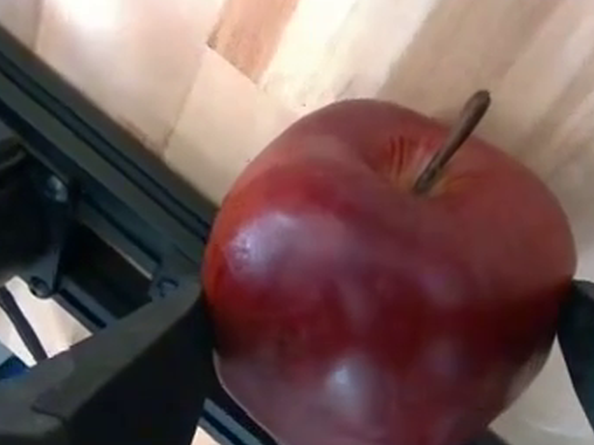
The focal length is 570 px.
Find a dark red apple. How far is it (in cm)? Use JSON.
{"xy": [386, 285], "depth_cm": 8.4}
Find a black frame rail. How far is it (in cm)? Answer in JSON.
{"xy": [107, 250], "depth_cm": 17.4}
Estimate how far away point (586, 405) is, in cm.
9.6
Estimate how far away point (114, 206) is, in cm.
15.6
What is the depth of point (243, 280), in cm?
9.1
